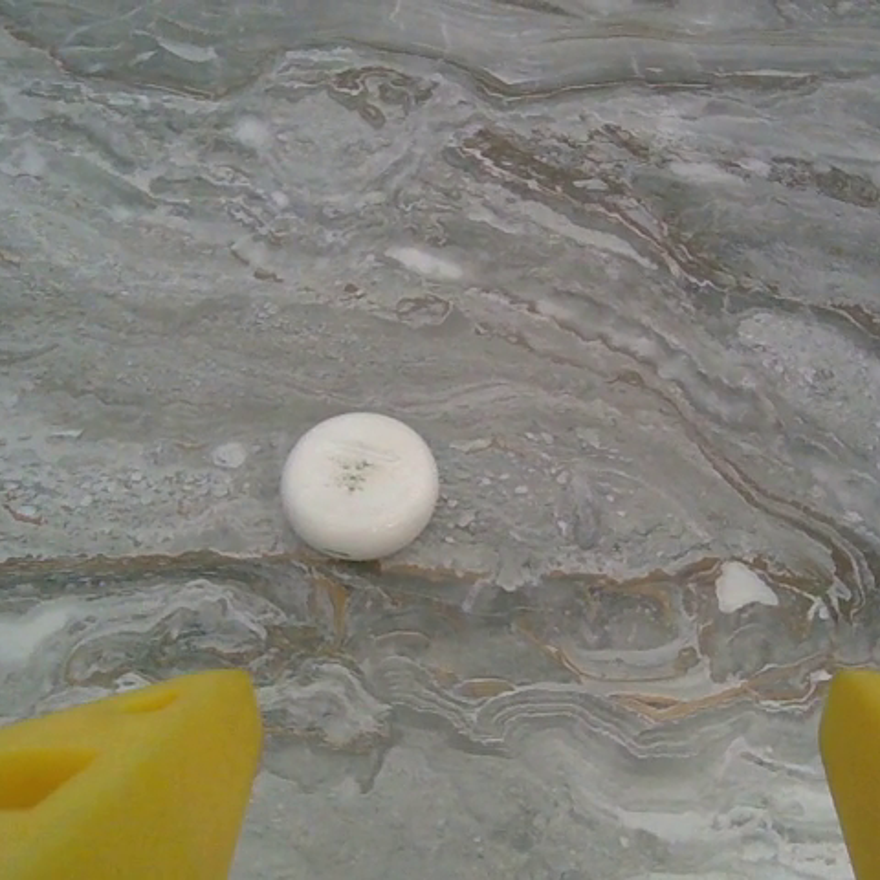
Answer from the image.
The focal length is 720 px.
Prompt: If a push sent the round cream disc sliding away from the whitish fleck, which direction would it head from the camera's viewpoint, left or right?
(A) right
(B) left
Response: B

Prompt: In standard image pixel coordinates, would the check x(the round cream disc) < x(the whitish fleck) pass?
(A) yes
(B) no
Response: A

